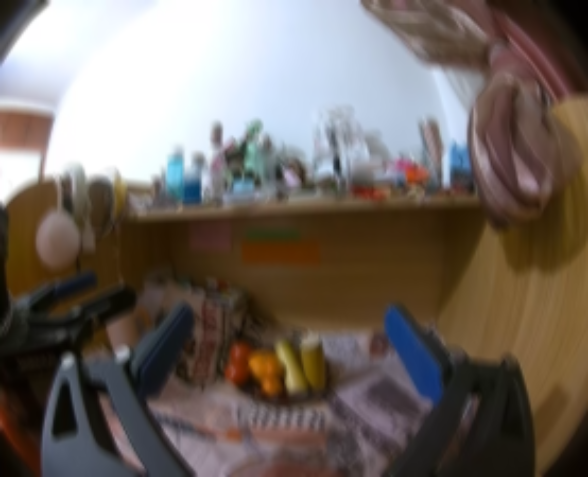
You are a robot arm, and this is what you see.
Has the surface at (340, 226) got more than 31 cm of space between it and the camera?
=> yes
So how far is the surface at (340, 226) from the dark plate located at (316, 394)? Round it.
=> 37 cm
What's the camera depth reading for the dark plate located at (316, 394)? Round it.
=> 32 cm
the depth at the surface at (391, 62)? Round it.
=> 44 cm
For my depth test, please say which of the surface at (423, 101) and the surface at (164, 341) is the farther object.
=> the surface at (423, 101)
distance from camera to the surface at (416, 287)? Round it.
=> 49 cm
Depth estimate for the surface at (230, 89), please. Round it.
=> 57 cm
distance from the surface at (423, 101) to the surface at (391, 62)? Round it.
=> 15 cm
